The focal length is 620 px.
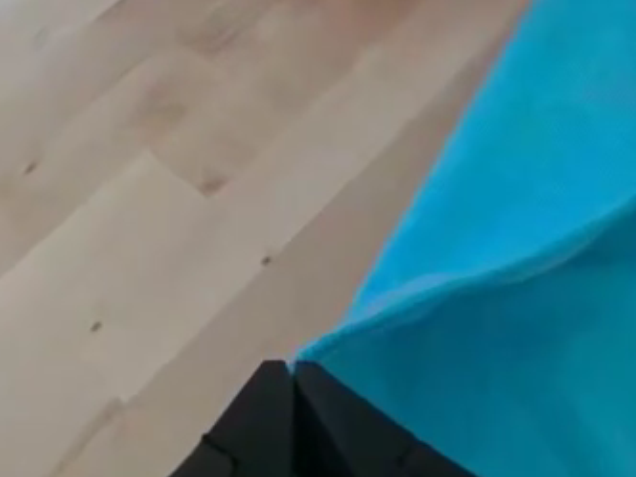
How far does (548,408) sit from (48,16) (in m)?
0.343

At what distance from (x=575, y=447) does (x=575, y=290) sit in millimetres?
67

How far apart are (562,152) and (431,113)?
0.065 meters

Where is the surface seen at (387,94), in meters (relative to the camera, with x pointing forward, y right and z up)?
(0.339, 0.035, 0.075)

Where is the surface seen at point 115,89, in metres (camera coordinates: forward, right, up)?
(0.340, -0.113, 0.083)

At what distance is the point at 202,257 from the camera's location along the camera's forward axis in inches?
11.53

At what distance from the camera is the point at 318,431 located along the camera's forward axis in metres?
0.081

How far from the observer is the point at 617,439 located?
253 millimetres

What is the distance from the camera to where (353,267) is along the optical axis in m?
0.292

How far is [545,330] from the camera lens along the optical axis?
0.892ft

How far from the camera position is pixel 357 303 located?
0.273 m

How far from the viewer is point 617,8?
355 millimetres

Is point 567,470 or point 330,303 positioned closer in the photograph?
point 567,470

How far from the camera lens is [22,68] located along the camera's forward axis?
347 millimetres

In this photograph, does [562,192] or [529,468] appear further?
[562,192]

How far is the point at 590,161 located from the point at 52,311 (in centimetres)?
26.1

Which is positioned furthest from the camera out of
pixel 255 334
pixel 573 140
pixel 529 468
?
pixel 573 140

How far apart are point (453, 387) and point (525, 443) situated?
0.112ft

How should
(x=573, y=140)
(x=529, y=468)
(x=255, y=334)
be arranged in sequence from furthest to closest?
(x=573, y=140) > (x=255, y=334) > (x=529, y=468)

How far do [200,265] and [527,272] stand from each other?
0.146m

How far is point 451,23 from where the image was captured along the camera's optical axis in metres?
0.363

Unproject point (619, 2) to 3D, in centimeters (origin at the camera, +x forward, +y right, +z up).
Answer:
(35.7, 15.6, 12.3)

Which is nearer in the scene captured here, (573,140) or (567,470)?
(567,470)
